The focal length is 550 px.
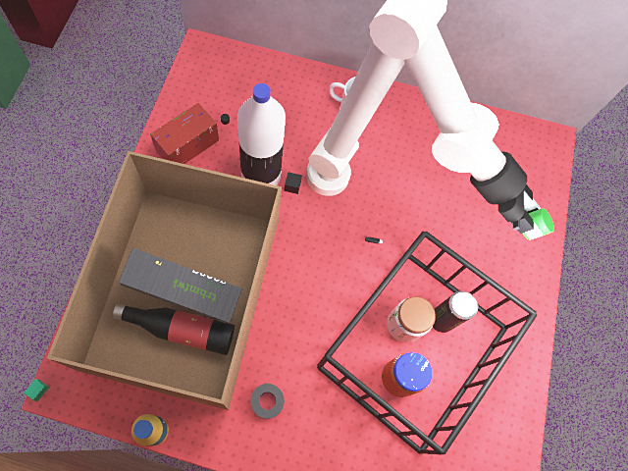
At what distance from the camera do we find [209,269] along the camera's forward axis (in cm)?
112.9

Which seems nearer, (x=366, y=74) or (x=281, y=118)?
(x=366, y=74)

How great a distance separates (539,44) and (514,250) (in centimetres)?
42.2

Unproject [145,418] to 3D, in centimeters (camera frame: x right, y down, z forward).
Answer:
(-28.9, 31.5, 93.1)

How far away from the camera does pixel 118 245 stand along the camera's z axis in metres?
1.077

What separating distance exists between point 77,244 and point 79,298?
1.246 m

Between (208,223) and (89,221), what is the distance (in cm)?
115.8

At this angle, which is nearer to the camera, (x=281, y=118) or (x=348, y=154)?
(x=281, y=118)

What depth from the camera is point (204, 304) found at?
97.6cm

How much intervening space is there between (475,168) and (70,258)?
1686 mm

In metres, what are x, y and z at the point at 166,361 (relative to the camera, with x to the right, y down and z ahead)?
(-0.287, 0.245, 1.055)

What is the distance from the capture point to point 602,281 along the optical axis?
2232mm

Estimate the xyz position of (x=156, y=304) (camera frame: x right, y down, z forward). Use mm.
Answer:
(-317, 139, 1093)

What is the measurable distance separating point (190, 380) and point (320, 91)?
0.720 m

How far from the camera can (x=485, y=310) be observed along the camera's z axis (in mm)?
1140

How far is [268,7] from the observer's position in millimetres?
1219

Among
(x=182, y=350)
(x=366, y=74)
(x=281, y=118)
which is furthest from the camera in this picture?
(x=182, y=350)

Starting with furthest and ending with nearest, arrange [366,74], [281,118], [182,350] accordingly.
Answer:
[182,350], [281,118], [366,74]

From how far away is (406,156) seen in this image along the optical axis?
50.05 inches

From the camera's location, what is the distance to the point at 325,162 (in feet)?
3.605

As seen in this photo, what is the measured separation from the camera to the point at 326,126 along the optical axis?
50.43 inches

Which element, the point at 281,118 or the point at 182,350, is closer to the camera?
the point at 281,118

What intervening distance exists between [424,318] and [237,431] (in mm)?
407
